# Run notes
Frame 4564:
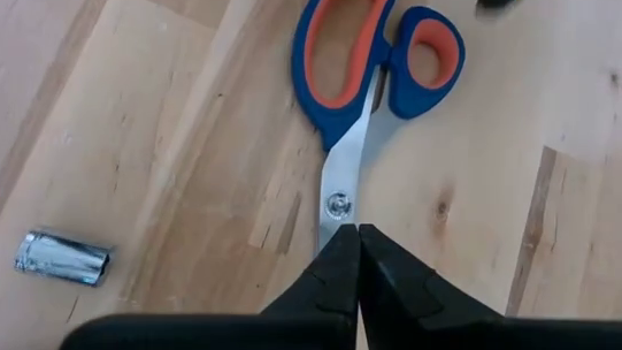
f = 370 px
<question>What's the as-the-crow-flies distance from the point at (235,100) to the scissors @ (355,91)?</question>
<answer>53mm</answer>
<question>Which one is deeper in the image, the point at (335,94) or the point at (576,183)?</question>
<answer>the point at (576,183)</answer>
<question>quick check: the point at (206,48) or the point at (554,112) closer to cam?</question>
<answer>the point at (206,48)</answer>
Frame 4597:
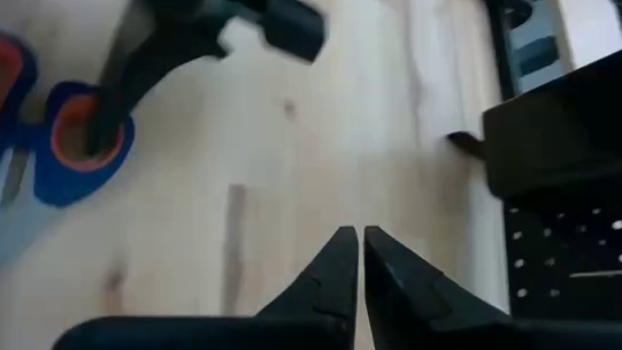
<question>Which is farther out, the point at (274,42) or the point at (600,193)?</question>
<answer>the point at (600,193)</answer>
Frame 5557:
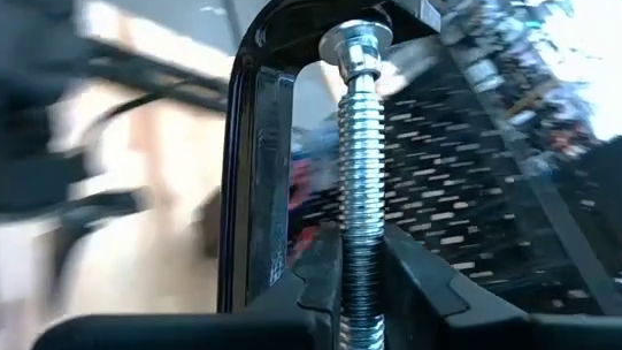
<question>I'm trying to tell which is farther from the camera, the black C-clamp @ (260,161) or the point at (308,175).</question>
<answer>the point at (308,175)</answer>
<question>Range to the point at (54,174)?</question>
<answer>266mm</answer>
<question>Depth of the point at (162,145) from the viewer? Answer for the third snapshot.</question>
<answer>606mm</answer>
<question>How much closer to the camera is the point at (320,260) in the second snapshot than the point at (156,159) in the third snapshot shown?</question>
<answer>505mm</answer>
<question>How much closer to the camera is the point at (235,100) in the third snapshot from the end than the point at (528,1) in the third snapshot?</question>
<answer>3294mm</answer>
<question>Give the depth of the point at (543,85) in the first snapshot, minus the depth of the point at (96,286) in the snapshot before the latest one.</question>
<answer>41mm</answer>
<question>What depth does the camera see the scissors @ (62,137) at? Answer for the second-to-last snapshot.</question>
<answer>164mm</answer>
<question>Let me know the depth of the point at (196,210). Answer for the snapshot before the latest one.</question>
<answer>194mm</answer>
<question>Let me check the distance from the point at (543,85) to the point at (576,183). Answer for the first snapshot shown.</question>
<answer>57mm</answer>
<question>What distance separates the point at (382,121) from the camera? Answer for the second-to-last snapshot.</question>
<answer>306mm</answer>
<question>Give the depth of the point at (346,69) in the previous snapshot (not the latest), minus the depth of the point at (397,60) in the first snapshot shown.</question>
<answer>122mm</answer>
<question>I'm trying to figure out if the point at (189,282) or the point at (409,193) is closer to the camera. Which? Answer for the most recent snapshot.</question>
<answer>the point at (409,193)</answer>
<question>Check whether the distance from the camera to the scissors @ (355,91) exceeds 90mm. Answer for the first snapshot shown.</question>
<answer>yes</answer>
